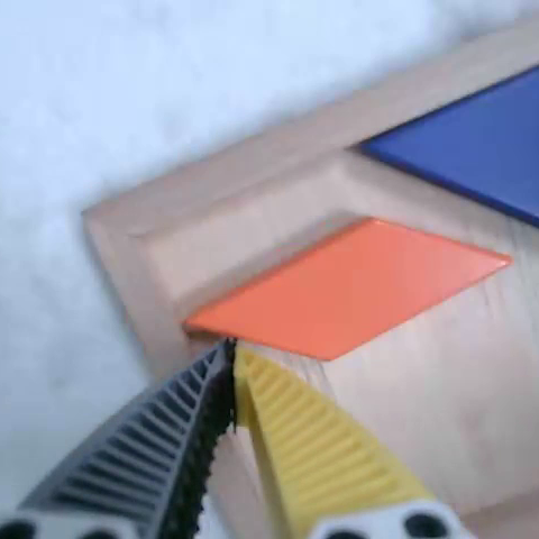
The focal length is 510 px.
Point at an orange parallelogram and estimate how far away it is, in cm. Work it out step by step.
Pixel: (353, 285)
Edges: (320, 240), (373, 338)
Size in pixels = √((373 - 320)² + (338 - 240)²) = 111 px
Physical size ≈ 2.6 cm
Distance = focal length · physical size / size in pixels = 510 · 2.6 / 111 = 11.9 cm
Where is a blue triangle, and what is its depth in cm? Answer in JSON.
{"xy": [505, 147], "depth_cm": 11.5}
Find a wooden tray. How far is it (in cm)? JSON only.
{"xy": [228, 190], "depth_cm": 11.5}
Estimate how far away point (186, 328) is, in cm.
12.3
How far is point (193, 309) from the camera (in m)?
0.125
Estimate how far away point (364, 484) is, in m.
0.083
